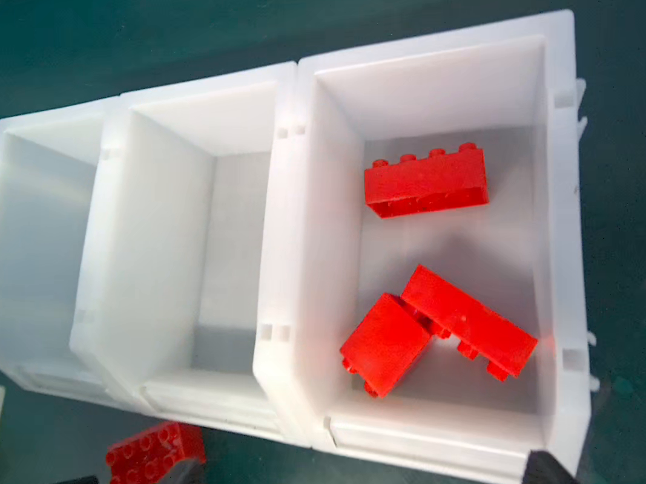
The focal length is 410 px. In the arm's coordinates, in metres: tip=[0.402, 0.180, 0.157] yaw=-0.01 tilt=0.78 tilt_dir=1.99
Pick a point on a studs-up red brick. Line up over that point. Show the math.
Studs-up red brick: at (140, 460)
Spot straight below the gripper: (431, 409)
Offset right in the picture ≈ -0.196 m
Offset up in the picture ≈ -0.040 m
Picture right, in the arm's axes = (cos(yaw), sin(yaw)) = (cos(-0.01), sin(-0.01)) = (1.000, -0.010)
Picture up, in the arm's axes = (-sin(yaw), cos(yaw)) = (0.010, 1.000)
Move = offset right · picture right + offset up · picture up = -0.196 · (1.000, -0.010) + (-0.040) · (0.010, 1.000) = (-0.196, -0.038) m
Goal = tip + move = (0.402, 0.180) + (-0.196, -0.038) = (0.206, 0.142) m
Distance to move = √((-0.196)² + (-0.038)²) = 0.200 m
Lined up to begin with (within 0.02 m)? 0.200 ≥ 0.02, so no
